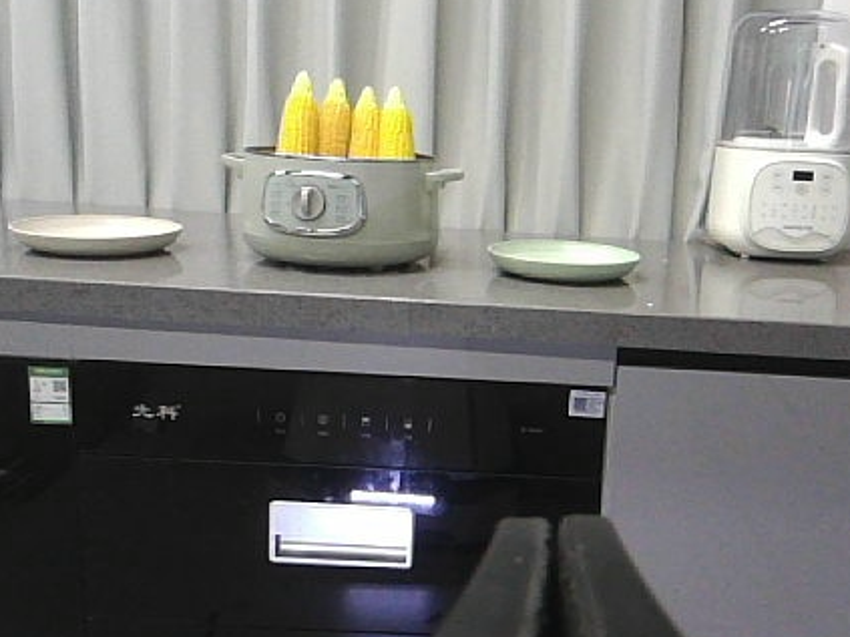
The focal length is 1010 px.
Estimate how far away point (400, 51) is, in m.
1.63
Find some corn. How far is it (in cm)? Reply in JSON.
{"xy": [298, 137], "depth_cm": 127.6}
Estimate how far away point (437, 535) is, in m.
1.16
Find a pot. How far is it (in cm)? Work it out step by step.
Location: (314, 211)
Edges: (237, 203), (436, 213)
Span in the image = √((436 − 237)² + (213 − 203)²) = 199 px
Real span ≈ 23.6 cm
Distance from the camera = focal length × real span ÷ span in the image = 1010 × 23.6 ÷ 199 = 119.8 cm
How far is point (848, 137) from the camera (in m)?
1.50
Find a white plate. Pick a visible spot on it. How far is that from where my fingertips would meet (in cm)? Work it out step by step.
Where the fingertips would meet: pixel (559, 594), depth ≈ 12.0 cm
White plate: pixel (569, 262), depth ≈ 120.0 cm
Ahead = object depth − fingertip depth = 120.0 − 12.0 = 108.0 cm
Right of the fingertips ≈ 1.2 cm
Down from the fingertips ≈ -12.6 cm
Distance = √(ahead² + right² + down²) = √(108.0² + 1.2² + (-12.6)²) = 108.7 cm
